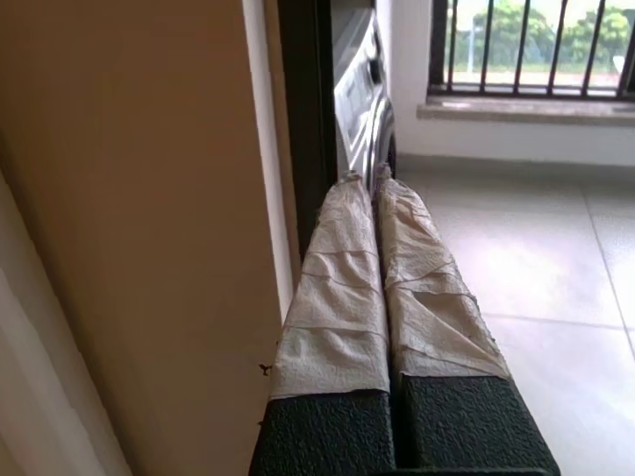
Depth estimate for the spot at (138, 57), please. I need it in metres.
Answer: 0.517m
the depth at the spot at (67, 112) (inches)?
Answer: 22.5in
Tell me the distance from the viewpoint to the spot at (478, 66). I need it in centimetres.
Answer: 252.8cm
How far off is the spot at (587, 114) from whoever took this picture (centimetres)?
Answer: 236.6cm
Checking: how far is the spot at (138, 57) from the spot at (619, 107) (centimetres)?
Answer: 236.9cm
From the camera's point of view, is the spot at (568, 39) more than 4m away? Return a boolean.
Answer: False
